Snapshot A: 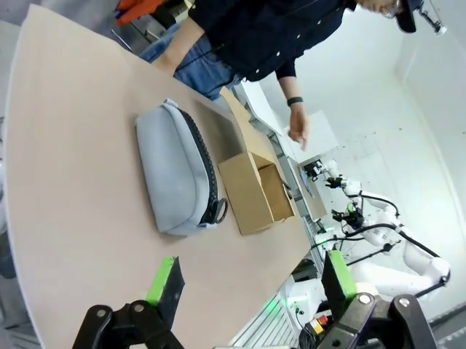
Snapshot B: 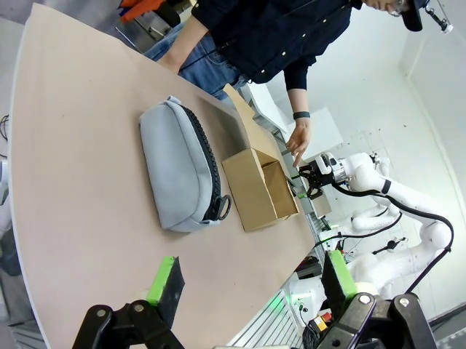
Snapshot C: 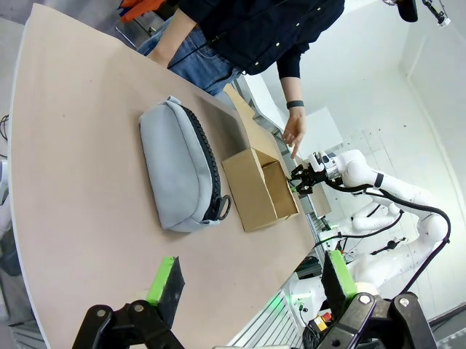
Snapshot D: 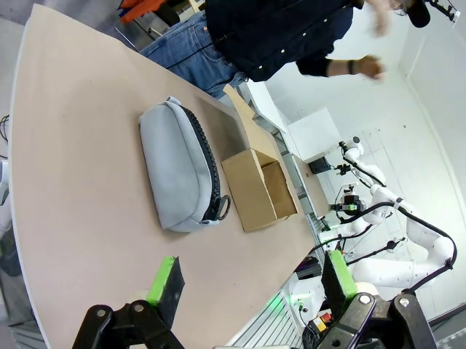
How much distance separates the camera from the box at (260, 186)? 0.60 m
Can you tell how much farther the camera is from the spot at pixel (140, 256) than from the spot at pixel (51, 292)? 0.13 m
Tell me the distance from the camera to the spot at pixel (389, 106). 3.06 m
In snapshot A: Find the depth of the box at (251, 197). 0.60 m
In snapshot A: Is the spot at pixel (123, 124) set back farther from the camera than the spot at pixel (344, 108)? nope
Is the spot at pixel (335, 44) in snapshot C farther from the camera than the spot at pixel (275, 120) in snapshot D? yep
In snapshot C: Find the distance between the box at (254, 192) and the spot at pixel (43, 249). 0.47 m
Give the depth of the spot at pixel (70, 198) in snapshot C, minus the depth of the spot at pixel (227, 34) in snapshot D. -0.42 m
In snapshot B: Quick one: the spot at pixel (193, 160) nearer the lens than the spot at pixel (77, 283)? nope
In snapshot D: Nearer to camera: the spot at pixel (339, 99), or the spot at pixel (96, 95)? the spot at pixel (96, 95)
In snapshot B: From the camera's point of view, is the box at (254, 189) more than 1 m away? nope
